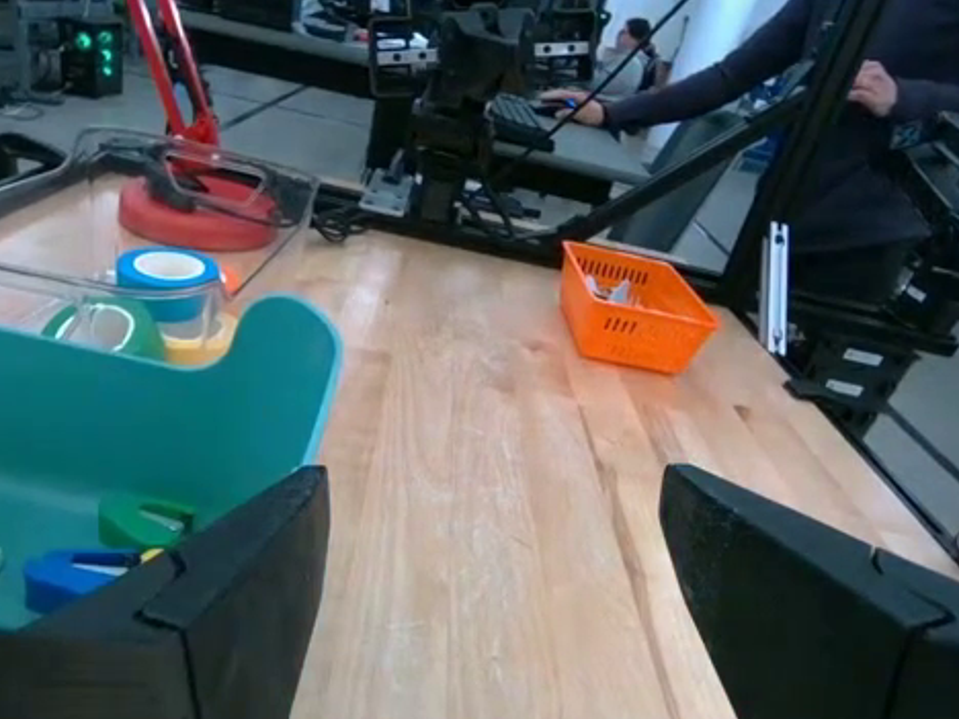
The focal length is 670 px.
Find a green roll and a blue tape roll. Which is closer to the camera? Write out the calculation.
Green roll: pixel (119, 324), depth ≈ 28.3 cm
Blue tape roll: pixel (160, 269), depth ≈ 40.8 cm
Depths: 28.3 < 40.8
Answer: green roll
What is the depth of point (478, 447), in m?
0.406
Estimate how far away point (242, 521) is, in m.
0.083
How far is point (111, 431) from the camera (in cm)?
28.3
